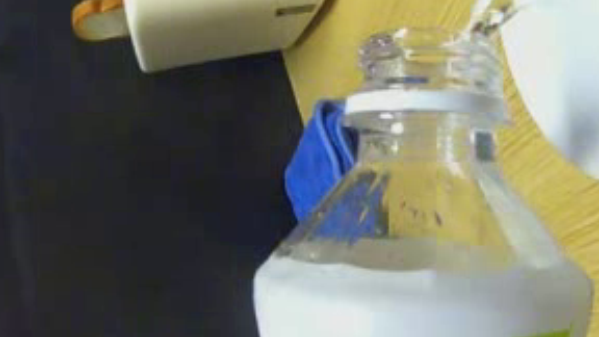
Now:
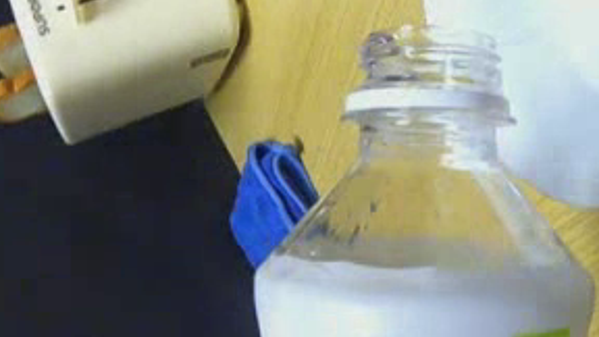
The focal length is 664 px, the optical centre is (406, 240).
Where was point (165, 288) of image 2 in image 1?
[208, 226]
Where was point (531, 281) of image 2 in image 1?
moved
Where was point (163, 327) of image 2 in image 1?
[197, 264]
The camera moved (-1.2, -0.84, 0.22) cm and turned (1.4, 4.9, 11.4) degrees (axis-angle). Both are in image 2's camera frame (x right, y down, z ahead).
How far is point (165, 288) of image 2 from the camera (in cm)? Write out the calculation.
In image 1: (208, 226)
Lens distortion: too large to triangulate
Depth ~ 58.0 cm
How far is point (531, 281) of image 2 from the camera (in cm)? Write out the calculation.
In image 1: it moved, so can't triangulate
Depth ~ 10.2 cm
